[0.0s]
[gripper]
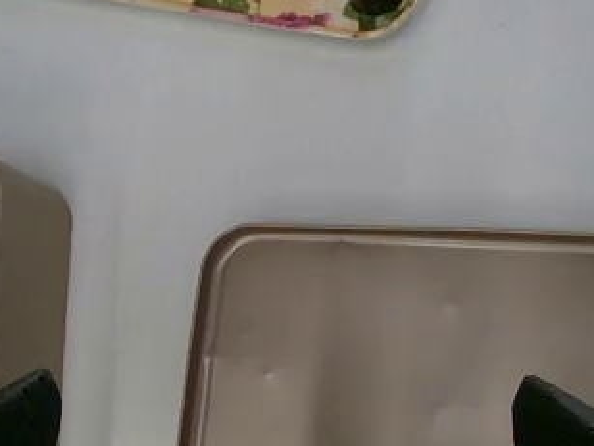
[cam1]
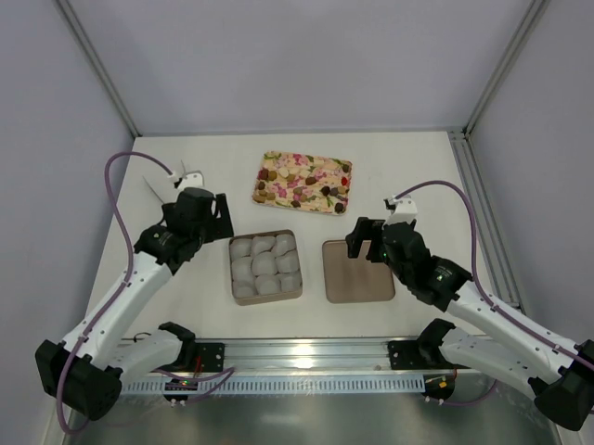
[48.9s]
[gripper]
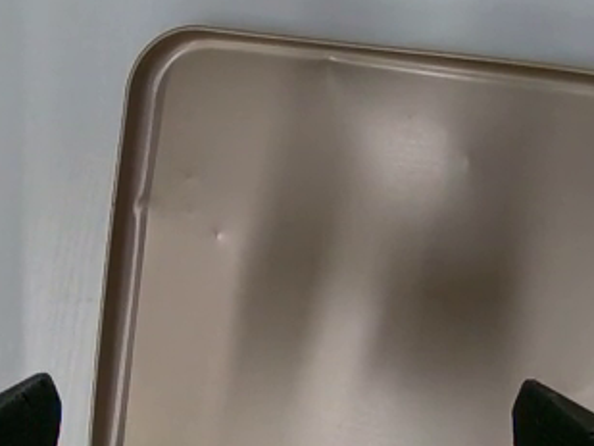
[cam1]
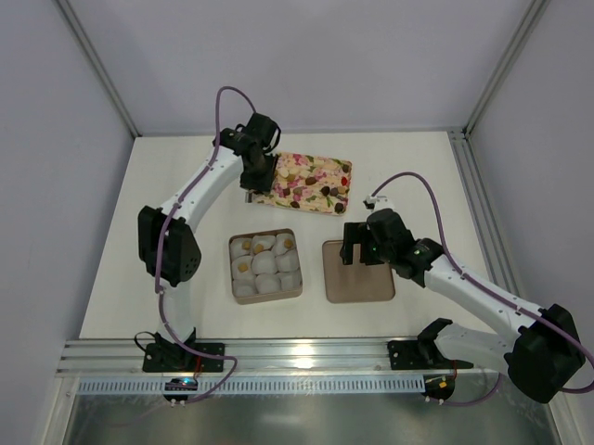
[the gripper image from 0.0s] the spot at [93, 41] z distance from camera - 15in
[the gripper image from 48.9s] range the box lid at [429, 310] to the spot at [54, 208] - 5in
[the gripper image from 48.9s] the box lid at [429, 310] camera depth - 9in
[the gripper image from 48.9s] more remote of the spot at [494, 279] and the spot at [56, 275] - the spot at [56, 275]
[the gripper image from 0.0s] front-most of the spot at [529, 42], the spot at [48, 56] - the spot at [529, 42]
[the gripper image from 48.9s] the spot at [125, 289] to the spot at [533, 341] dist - 5in
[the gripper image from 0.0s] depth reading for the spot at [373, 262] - 12in
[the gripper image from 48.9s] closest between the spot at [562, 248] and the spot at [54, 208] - the spot at [562, 248]
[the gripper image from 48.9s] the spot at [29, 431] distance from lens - 5in
